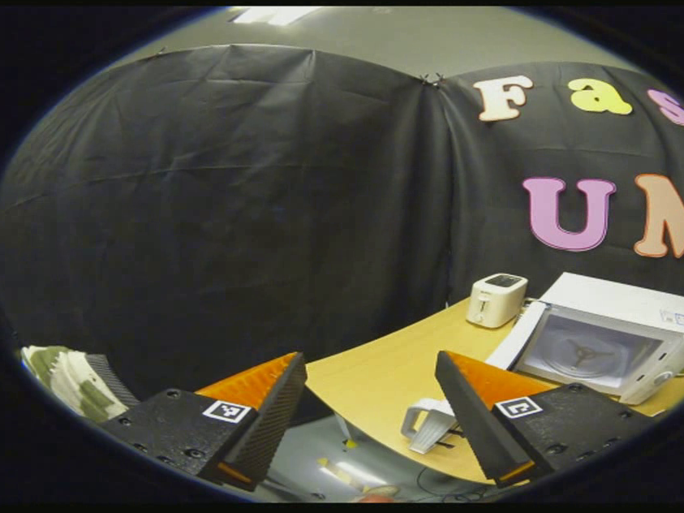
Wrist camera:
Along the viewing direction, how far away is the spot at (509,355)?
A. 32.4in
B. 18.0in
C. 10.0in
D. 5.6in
C. 10.0in
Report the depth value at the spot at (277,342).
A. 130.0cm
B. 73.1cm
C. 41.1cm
B. 73.1cm
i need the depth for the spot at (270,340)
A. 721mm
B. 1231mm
A. 721mm
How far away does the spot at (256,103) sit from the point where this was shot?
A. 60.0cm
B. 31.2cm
A. 60.0cm
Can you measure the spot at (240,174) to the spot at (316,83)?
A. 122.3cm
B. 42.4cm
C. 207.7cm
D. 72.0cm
B. 42.4cm
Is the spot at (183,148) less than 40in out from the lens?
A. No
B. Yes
B. Yes
